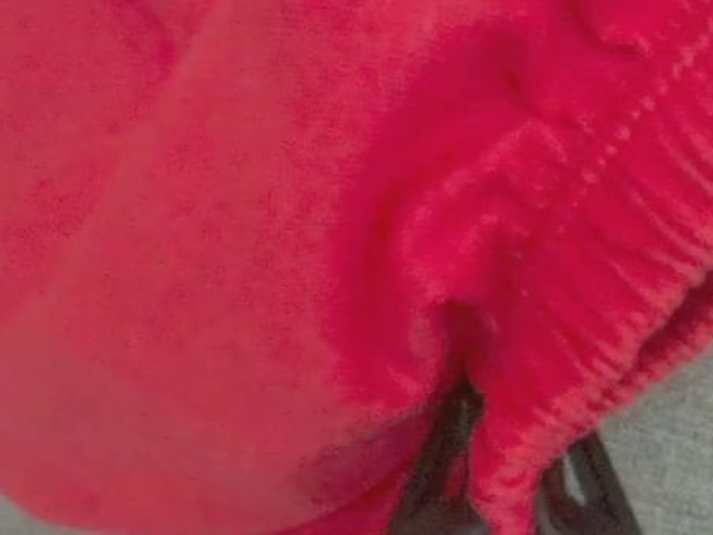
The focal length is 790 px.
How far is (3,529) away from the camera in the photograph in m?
0.141

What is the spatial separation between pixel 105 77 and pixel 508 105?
3.07 inches

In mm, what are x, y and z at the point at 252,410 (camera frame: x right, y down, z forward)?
(-13, 19, 104)

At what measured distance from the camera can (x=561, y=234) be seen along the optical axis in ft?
0.277

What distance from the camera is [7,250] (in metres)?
0.139

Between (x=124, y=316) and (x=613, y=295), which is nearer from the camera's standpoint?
(x=613, y=295)

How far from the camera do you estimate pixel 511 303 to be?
88mm

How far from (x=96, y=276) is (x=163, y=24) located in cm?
4.5

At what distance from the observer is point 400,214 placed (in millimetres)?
96

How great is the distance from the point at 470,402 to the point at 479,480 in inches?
0.52

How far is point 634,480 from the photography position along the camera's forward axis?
0.349ft

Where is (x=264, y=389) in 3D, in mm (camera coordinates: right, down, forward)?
(-11, 16, 103)

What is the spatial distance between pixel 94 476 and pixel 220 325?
0.038m

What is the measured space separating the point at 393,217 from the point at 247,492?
44mm

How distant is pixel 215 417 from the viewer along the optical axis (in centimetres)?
10.7

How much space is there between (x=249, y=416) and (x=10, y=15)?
92 mm

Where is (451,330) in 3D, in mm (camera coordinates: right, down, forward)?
(12, 8, 95)

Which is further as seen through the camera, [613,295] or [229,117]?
[229,117]

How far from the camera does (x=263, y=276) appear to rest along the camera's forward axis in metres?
0.102

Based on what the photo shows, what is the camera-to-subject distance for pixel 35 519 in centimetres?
13.9
